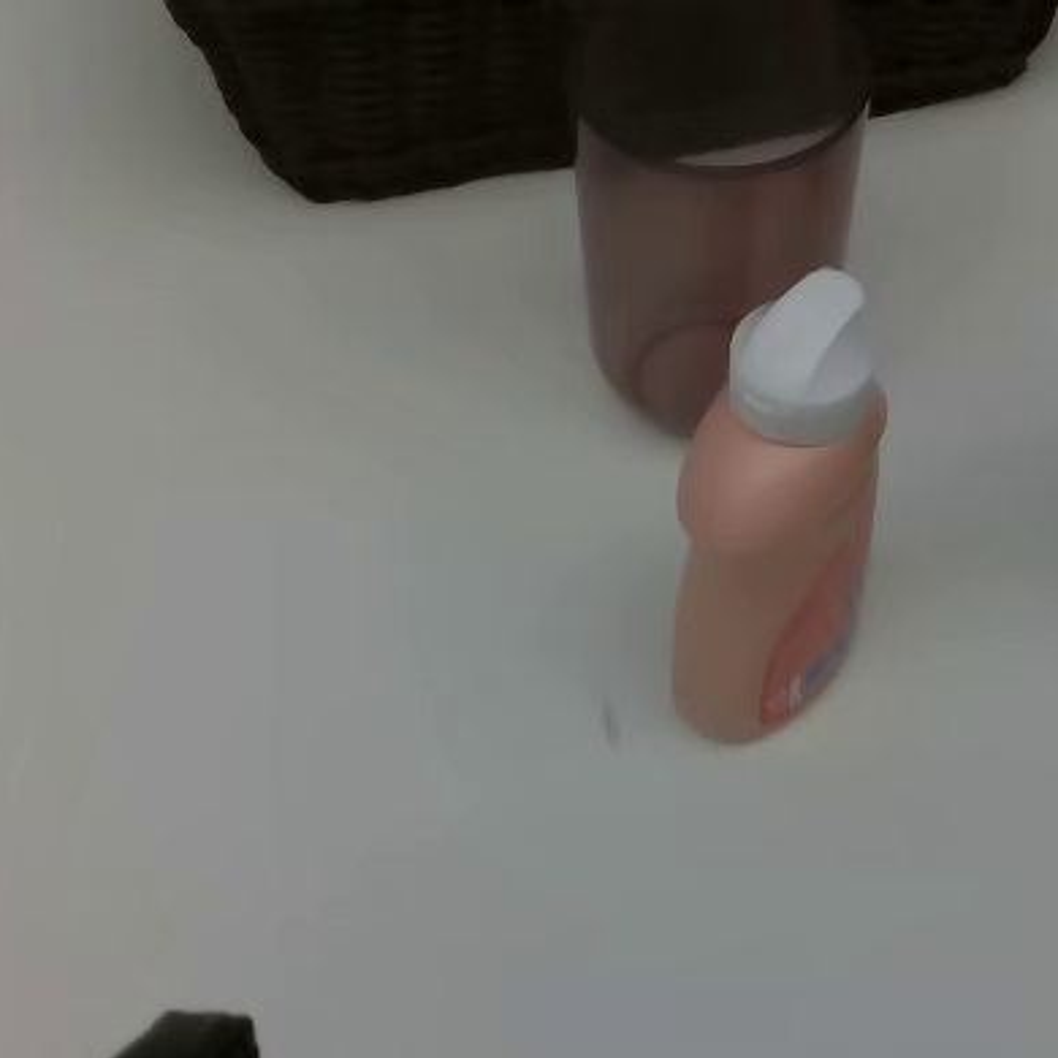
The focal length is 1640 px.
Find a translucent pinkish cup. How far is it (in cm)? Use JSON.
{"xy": [720, 107], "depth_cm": 36.6}
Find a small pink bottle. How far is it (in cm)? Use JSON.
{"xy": [774, 503], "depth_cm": 31.8}
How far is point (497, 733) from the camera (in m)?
0.399
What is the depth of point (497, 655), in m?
0.410
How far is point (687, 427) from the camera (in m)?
0.440
